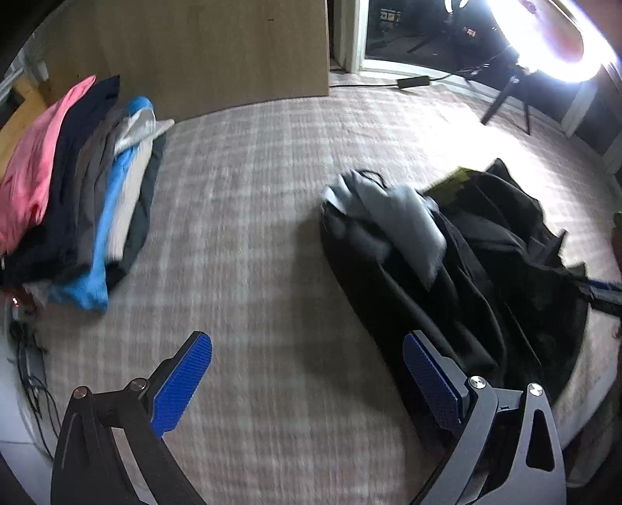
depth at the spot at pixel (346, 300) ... 20.0 cm.
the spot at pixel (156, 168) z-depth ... 26.3 cm.
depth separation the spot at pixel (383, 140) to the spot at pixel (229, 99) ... 4.8 cm.
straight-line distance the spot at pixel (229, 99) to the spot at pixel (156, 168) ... 18.2 cm.
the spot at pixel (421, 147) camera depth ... 27.9 cm.
